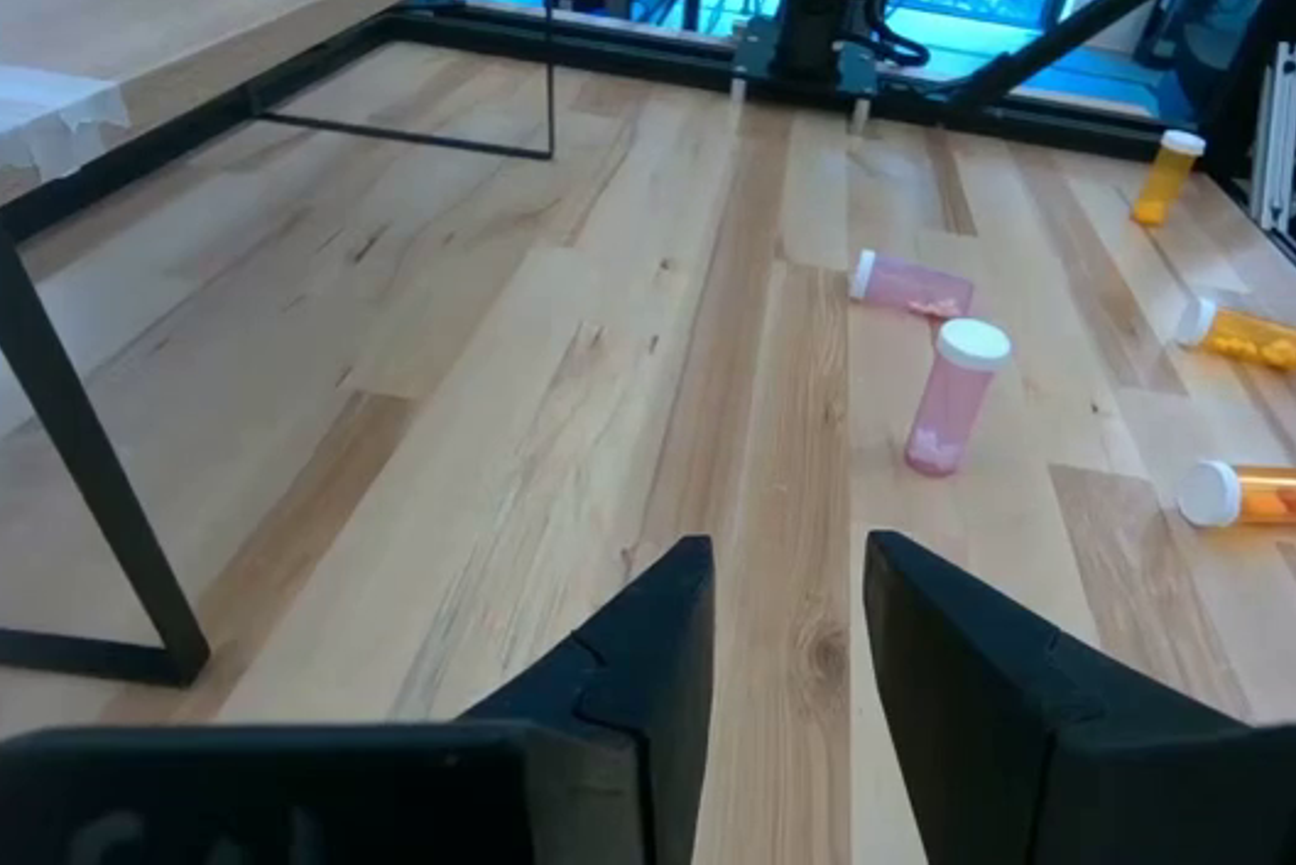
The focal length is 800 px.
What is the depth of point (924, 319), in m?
0.43
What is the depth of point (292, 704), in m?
0.22
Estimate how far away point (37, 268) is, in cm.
36.3
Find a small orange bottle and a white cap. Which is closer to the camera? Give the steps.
Small orange bottle: pixel (1243, 336), depth ≈ 43.3 cm
White cap: pixel (1211, 488), depth ≈ 31.8 cm
Comparison: 31.8 < 43.3
Answer: white cap
